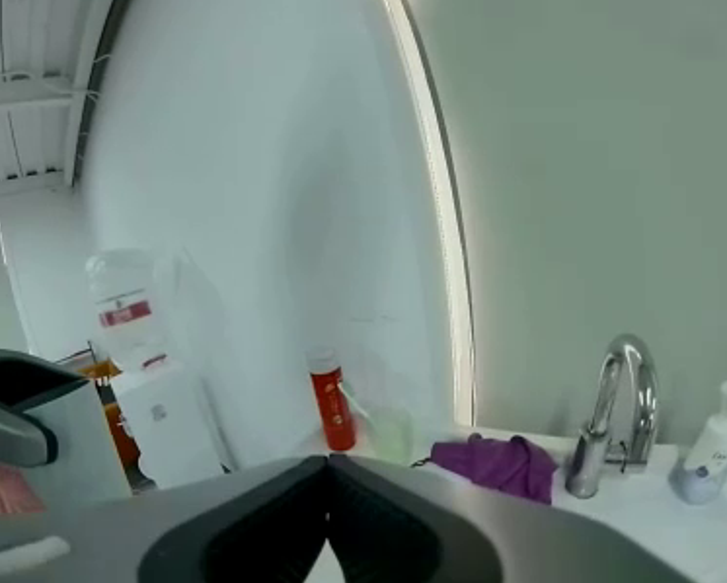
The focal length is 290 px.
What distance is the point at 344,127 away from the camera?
474mm

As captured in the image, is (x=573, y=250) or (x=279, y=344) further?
(x=279, y=344)

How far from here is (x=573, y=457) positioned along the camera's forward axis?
331 mm

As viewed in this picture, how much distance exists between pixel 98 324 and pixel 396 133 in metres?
1.146

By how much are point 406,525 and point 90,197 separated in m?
3.530

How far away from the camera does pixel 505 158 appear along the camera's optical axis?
1.598 ft

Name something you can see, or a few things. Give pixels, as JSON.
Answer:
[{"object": "faucet", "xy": [616, 408]}]

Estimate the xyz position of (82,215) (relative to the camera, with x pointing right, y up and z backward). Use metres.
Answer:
(-3.394, 1.004, -2.634)

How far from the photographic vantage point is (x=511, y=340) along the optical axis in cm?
55.0

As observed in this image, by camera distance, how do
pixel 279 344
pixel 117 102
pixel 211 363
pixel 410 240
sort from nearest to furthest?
pixel 410 240 → pixel 279 344 → pixel 211 363 → pixel 117 102

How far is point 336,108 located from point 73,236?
401.6 cm

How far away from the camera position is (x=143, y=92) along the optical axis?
940 millimetres

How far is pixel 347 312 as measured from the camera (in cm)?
56.7

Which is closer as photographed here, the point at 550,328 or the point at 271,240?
the point at 550,328

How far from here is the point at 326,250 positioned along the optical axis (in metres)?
0.562

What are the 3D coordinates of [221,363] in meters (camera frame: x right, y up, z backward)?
(-0.517, -0.263, -0.977)

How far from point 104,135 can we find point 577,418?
2.724 metres

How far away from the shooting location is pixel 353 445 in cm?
54.3
